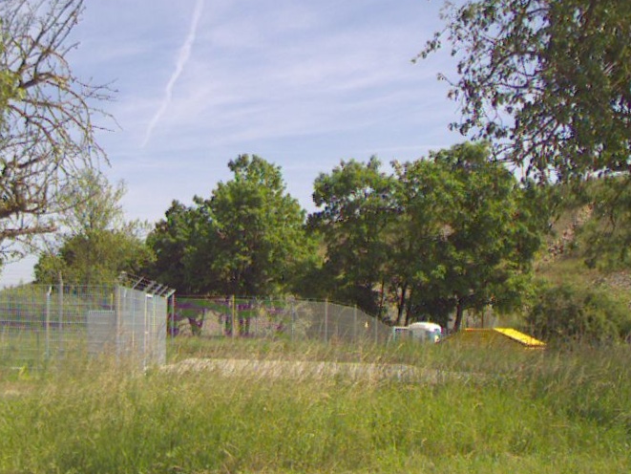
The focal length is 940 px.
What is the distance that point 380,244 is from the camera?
54.3m

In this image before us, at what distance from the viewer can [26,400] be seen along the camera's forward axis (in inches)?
316

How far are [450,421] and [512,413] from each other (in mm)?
918

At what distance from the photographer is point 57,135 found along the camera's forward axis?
28.1 feet

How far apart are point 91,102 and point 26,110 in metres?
1.38

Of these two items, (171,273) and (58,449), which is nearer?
(58,449)

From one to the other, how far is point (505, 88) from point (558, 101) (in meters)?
2.31

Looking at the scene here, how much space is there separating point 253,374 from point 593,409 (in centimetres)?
488

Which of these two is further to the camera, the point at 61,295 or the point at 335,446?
the point at 61,295

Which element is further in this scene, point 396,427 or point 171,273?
point 171,273

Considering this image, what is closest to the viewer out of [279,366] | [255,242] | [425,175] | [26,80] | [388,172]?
[26,80]

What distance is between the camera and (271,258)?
6827 centimetres

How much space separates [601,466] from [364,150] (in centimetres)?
4795

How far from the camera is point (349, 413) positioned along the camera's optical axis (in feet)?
29.0

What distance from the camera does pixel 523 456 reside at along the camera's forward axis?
10.1m

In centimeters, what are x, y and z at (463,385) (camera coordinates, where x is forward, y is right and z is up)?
(1083, 159, -160)

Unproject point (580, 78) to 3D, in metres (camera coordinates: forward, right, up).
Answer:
(12.27, 3.11, 1.80)

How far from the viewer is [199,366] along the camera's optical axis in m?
9.12

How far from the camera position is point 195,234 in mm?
66986

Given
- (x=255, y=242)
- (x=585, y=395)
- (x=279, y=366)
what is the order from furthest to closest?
(x=255, y=242)
(x=585, y=395)
(x=279, y=366)

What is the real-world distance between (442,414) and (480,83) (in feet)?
17.4

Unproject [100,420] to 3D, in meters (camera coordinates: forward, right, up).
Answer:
(7.45, -1.75, -1.44)

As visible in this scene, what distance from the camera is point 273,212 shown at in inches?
2768
